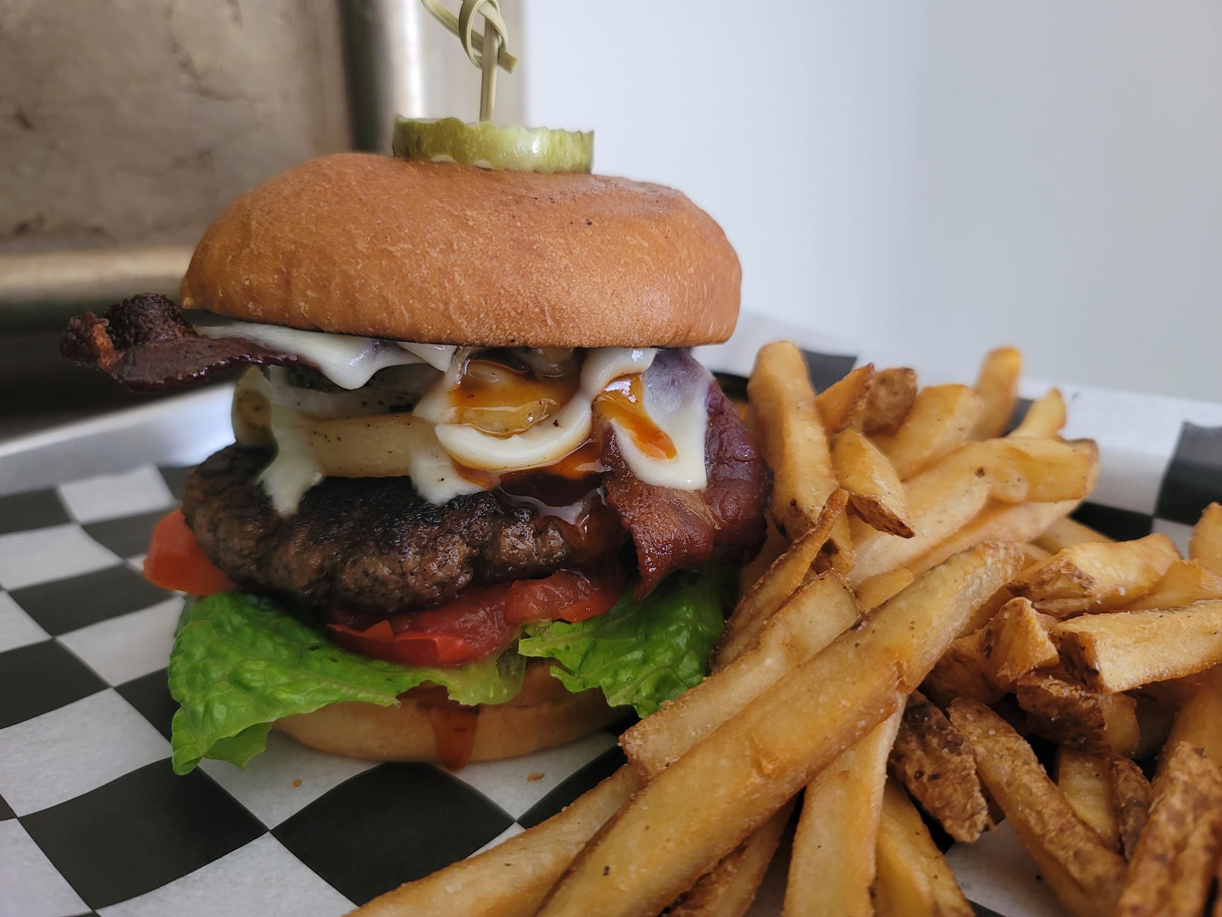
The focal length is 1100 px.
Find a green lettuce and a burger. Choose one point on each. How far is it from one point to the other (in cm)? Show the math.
Green lettuce: at (286, 677), depth ≈ 21.4 cm
Burger: at (447, 457), depth ≈ 22.5 cm
Gap in the image plane ≈ 5.2 cm
Depth gap = 22.5 − 21.4 = 1.1 cm
Total distance = √(gap in the image plane² + depth gap²) = √(5.2² + 1.1²) = 5.3 cm
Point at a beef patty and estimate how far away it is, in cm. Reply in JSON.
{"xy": [376, 538], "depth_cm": 21.9}
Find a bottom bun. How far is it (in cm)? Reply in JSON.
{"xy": [493, 723], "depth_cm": 22.8}
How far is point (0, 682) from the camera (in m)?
0.256
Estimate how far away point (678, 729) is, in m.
0.186
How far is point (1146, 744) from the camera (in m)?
0.217
